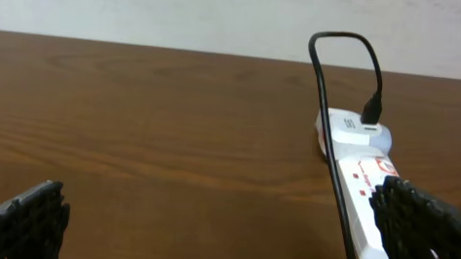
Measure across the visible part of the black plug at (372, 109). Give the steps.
Real size ≈ 3.6 cm
Opposite edges: (368, 124), (377, 92)
Size in pixels = sqrt((377 - 368)^2 + (124 - 92)^2) = 33 px
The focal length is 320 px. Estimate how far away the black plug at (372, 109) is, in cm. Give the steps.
Depth = focal length * real size / size in pixels = 320 * 3.6 / 33 = 34.9 cm
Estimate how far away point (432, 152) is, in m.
0.384
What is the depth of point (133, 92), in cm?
46.8
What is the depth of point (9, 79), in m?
0.480
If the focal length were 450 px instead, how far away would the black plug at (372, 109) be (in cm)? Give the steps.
Depth = focal length * real size / size in pixels = 450 * 3.6 / 33 = 49.1 cm
